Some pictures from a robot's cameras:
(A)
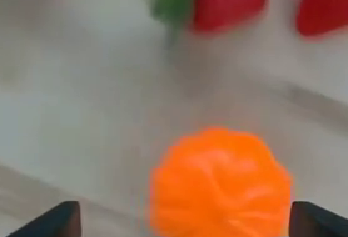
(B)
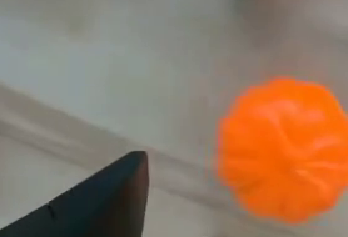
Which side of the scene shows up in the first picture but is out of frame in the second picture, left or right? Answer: right
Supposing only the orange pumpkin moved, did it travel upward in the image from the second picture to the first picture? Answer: no
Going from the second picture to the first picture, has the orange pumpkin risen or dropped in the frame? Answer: dropped
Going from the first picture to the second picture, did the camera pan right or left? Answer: left
